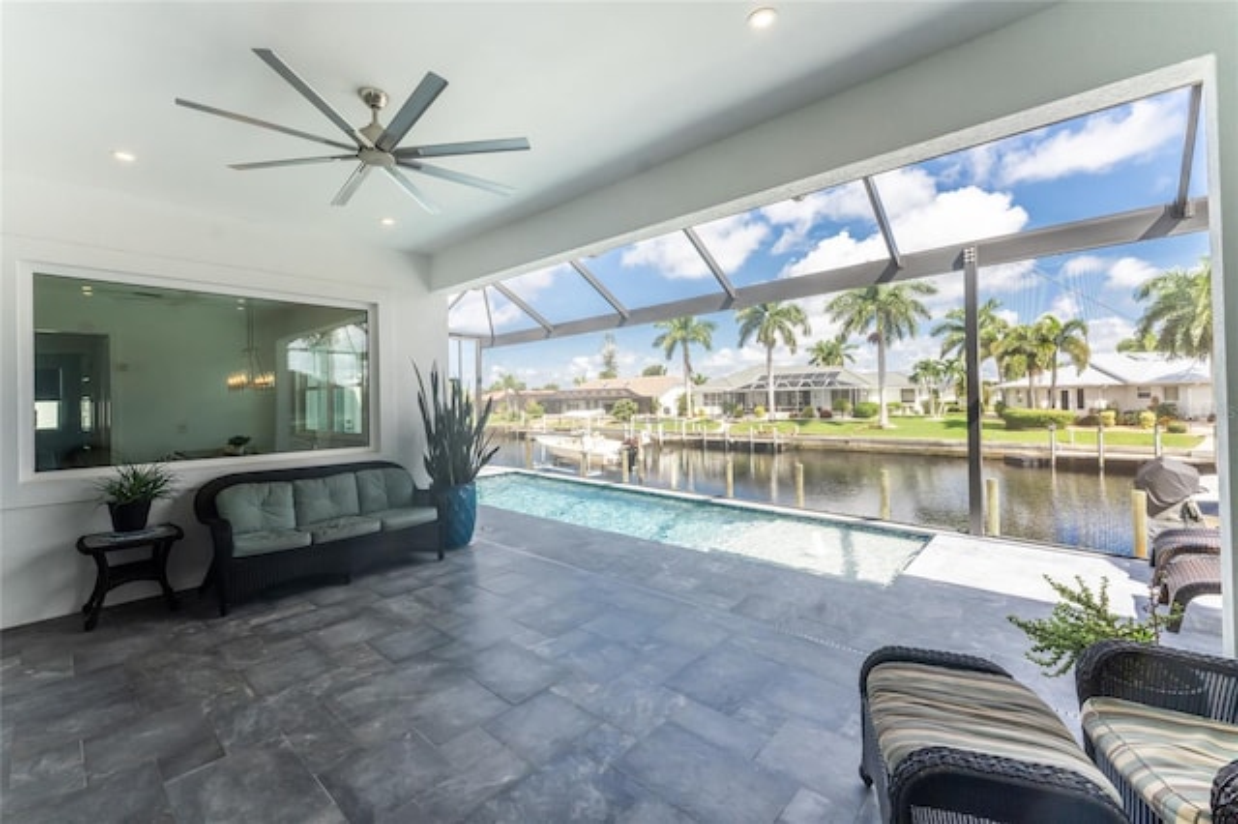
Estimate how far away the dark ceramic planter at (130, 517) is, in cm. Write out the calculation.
Edge pixels: (107, 506), (151, 506)
True span ≈ 32.1 cm
Span in pixels = 151 - 107 = 44 px
Focal length ≈ 510 px
Distance from the camera = focal length × true span / span in pixels = 510 × 32.1 / 44 = 372.1 cm
